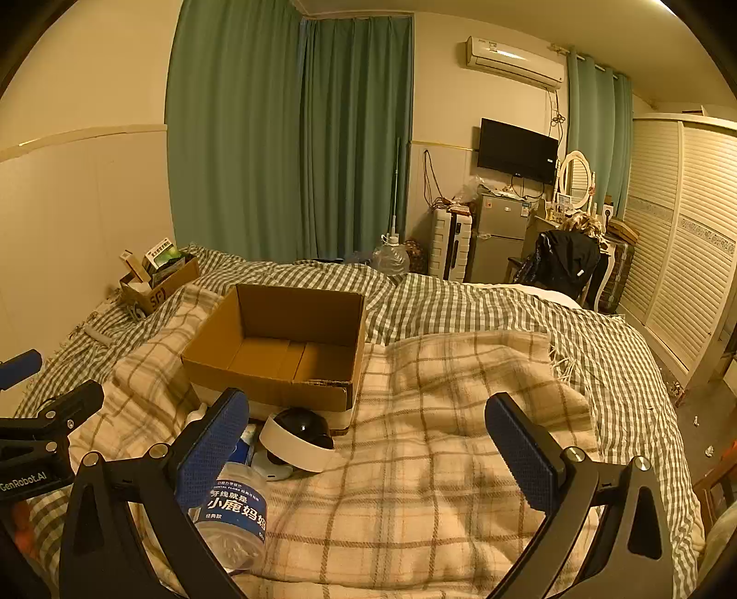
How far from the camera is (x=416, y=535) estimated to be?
0.182m

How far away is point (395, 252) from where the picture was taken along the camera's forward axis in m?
1.863

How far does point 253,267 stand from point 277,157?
1484mm

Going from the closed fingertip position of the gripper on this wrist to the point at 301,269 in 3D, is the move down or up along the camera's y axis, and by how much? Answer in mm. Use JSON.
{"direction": "up", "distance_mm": 126}

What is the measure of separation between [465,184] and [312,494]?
2.382 m

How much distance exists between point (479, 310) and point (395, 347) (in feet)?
0.584

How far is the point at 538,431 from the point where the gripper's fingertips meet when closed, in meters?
0.078

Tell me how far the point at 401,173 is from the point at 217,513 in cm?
245.3

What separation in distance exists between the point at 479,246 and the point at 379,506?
2.043m

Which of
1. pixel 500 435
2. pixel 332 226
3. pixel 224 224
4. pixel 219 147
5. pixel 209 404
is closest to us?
pixel 500 435

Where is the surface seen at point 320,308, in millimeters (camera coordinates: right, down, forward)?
(-77, 0, 453)

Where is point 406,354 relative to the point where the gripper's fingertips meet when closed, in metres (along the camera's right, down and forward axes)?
(0.060, 0.037, 0.323)

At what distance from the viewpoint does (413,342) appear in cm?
46.8

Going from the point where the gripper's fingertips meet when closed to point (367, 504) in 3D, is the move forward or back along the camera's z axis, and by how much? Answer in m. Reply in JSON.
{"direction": "forward", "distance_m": 0.080}

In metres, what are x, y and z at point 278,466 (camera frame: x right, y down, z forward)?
(-0.098, 0.173, 0.265)

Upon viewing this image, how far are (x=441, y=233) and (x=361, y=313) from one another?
1.716 m

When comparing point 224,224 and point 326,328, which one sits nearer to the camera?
point 326,328

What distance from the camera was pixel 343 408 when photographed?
30.9 centimetres

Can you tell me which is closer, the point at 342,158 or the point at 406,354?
the point at 406,354

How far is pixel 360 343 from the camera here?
0.358 metres

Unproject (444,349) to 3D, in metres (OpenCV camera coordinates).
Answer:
(0.118, 0.064, 0.427)

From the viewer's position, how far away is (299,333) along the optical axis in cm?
47.8

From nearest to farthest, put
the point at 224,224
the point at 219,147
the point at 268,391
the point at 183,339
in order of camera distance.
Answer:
the point at 268,391 < the point at 183,339 < the point at 219,147 < the point at 224,224

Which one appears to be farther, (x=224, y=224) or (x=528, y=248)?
(x=528, y=248)

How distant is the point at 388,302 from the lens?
59.0cm

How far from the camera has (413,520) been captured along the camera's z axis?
0.193 m

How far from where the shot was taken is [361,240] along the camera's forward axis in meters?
2.492
